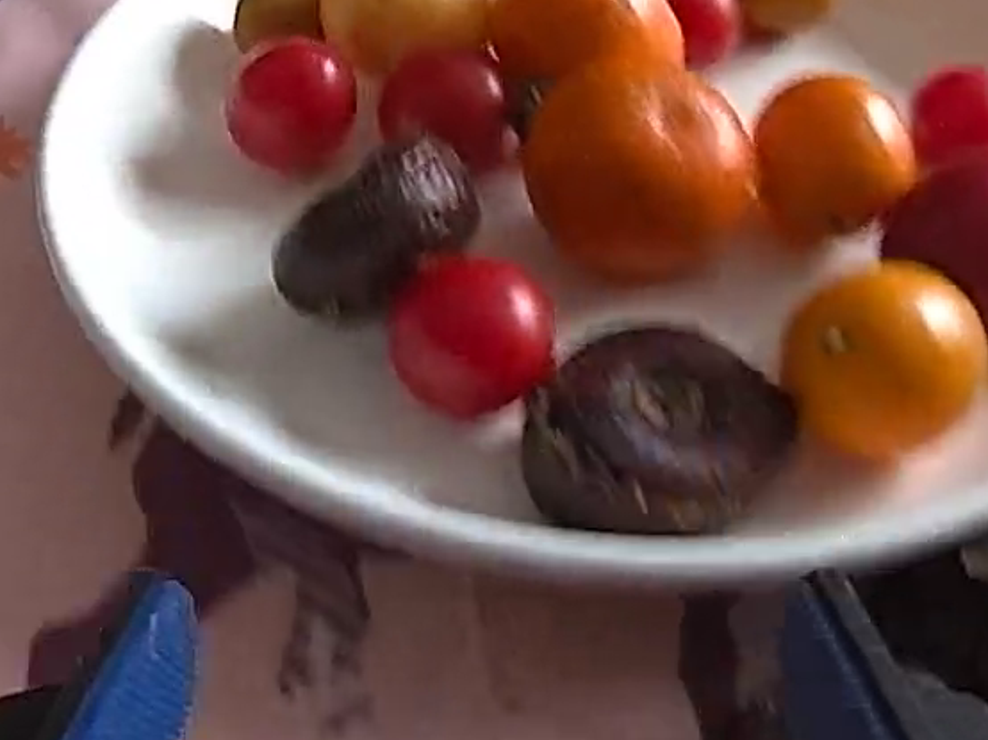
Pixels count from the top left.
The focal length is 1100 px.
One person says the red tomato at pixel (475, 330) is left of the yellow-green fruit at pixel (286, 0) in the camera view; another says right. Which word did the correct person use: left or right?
right

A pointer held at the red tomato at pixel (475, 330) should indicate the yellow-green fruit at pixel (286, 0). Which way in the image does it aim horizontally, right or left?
left

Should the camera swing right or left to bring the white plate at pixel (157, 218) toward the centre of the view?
left

